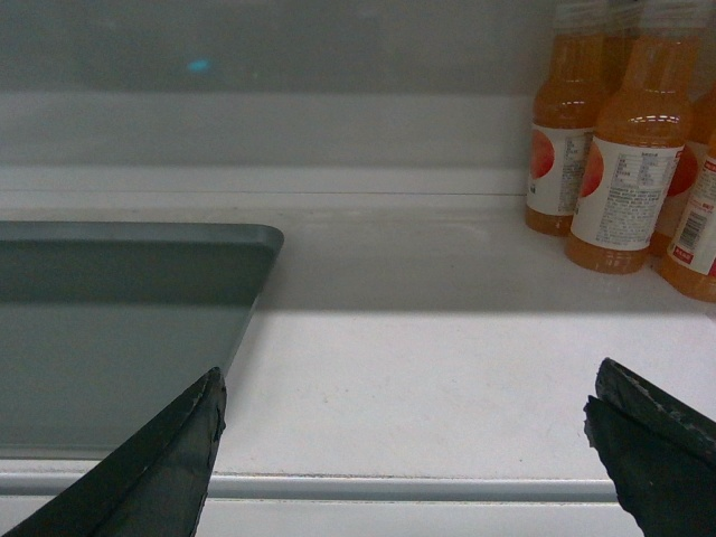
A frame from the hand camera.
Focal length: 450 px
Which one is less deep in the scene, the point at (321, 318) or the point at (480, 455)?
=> the point at (480, 455)
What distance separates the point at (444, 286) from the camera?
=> 36.5 cm
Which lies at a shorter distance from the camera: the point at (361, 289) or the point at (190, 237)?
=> the point at (361, 289)
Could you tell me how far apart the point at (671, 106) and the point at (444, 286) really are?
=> 21.1 cm
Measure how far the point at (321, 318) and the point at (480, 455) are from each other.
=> 14.8 cm
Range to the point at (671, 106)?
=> 32.2 cm
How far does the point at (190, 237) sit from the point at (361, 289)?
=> 17.8 cm
